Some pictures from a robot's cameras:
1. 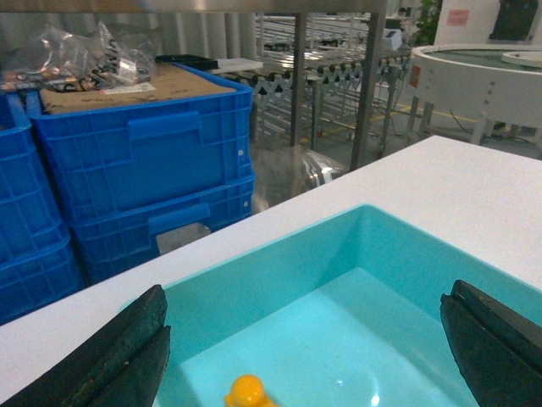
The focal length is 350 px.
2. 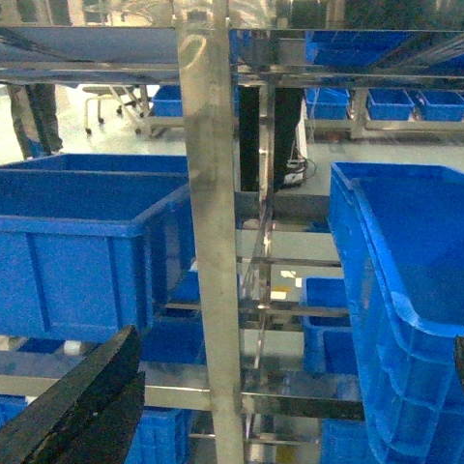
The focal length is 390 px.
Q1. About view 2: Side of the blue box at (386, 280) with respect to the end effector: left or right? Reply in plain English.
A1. To grasp the blue box at (386, 280), the jaws have to slide right.

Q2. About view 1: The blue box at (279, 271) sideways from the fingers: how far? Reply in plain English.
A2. The lateral move that lines the hand up with the blue box at (279, 271) is 0.5 cm to the left.

